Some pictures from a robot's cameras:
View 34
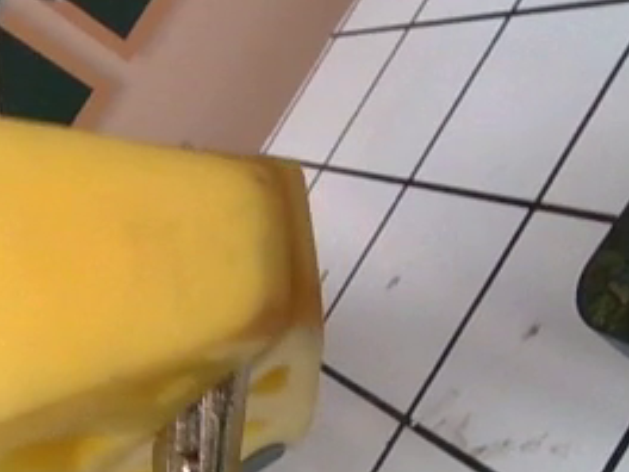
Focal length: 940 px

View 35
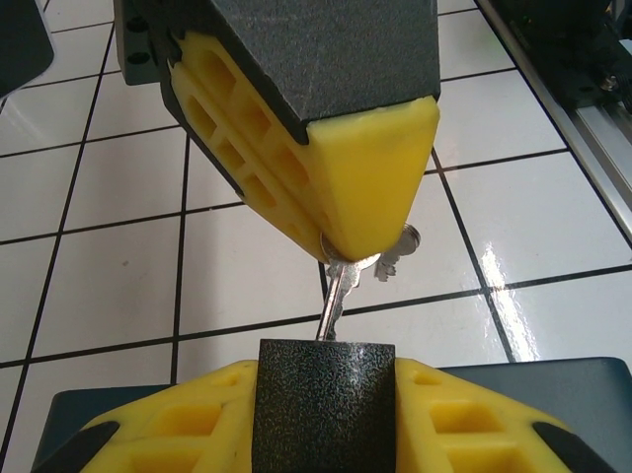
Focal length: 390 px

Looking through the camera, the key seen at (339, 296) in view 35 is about 10.0 cm away.
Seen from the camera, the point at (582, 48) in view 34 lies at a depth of 42.4 cm.
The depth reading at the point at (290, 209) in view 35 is 9.8 cm.
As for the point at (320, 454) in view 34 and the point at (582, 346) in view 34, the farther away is the point at (320, 454) in view 34.
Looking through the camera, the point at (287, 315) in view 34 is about 7.7 cm away.
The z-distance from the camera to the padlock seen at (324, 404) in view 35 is 8.5 cm.
